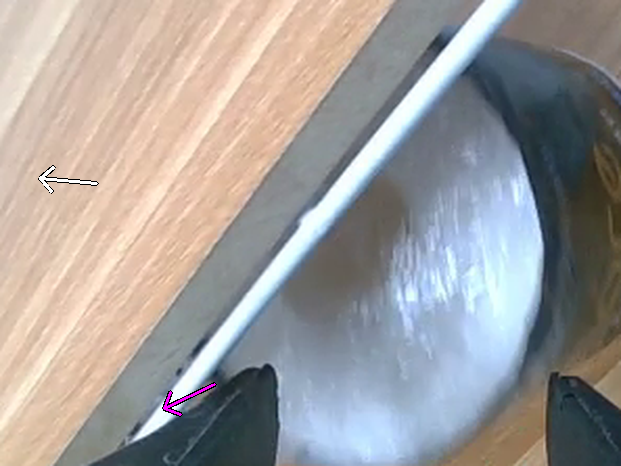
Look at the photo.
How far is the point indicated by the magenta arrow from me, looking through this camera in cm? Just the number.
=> 13.6
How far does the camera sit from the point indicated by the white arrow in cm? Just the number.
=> 17.5
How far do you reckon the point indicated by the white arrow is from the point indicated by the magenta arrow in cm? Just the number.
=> 6.4
